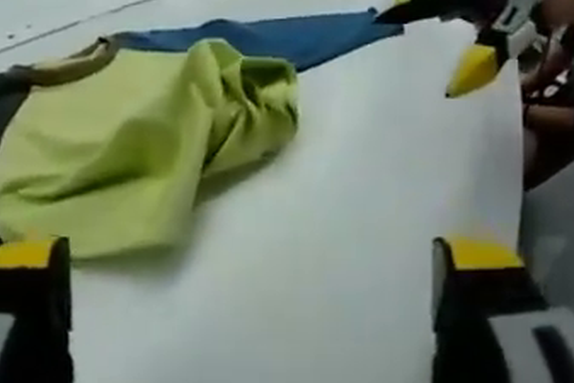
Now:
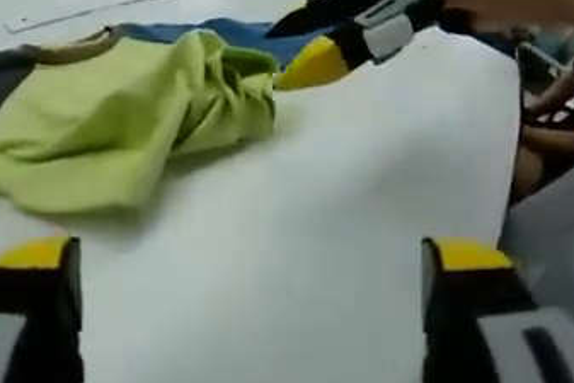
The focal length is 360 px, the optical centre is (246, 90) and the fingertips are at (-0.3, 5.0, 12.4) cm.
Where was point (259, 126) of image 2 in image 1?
[282, 139]
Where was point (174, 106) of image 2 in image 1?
[197, 127]
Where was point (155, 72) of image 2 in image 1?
[170, 90]
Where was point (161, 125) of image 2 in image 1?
[185, 148]
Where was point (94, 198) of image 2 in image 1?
[124, 236]
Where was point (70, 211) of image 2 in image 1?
[100, 254]
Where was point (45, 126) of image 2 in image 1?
[56, 159]
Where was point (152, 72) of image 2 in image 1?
[166, 91]
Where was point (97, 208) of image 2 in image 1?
[129, 247]
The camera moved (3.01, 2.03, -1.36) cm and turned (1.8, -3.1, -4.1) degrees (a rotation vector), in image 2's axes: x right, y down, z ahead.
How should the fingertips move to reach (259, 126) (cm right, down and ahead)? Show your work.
Same point in image 1: (282, 139)
Lens distortion: small
With the camera's turn undone = (282, 139) rotated by (-1.8, 3.1, 4.1) degrees = (298, 154)
Shift in x = 298 − 259 = 39 px
Pixels from centre = 298 − 246 = 52 px
Depth = (focal length × move right − pixels from centre × move ahead) / shift = (360 × 3.01 − 52 × (-1.36)) / 39 = (1083.6 − (-70.72)) / 39 = 1154.32 / 39 = 29.6 cm
Right of the camera = (x − centre x) × depth / focal length = (259 − 246) × 29.6 / 360 = 1.1 cm
Down from the camera = (y − centre y) × depth / focal length = (126 − 90) × 29.6 / 360 = 3.0 cm
Offset = (right, down, depth) − fingertips = (1.1, 3.0, 29.6) − (-0.3, 5.0, 12.4) = (1.4, -2.0, 17.2) cm
Would the fingertips close on that exact spot? no
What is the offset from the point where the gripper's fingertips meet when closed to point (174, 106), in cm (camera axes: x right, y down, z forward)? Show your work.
Same point in image 1: (197, 127)
Lens distortion: small
With the camera's turn undone = (197, 127) rotated by (-1.8, 3.1, 4.1) degrees = (214, 135)
Shift in x = 214 − 174 = 40 px
Pixels from centre = 214 − 246 = -32 px
Depth = (focal length × move right − pixels from centre × move ahead) / shift = (360 × 3.01 − (-32) × (-1.36)) / 40 = (1083.6 − 43.52) / 40 = 1040.08 / 40 = 26.0 cm
Right of the camera = (x − centre x) × depth / focal length = (174 − 246) × 26.0 / 360 = -5.2 cm
Down from the camera = (y − centre y) × depth / focal length = (106 − 90) × 26.0 / 360 = 1.2 cm
Offset = (right, down, depth) − fingertips = (-5.2, 1.2, 26.0) − (-0.3, 5.0, 12.4) = (-4.9, -3.8, 13.6) cm
Would the fingertips close on that exact spot? no
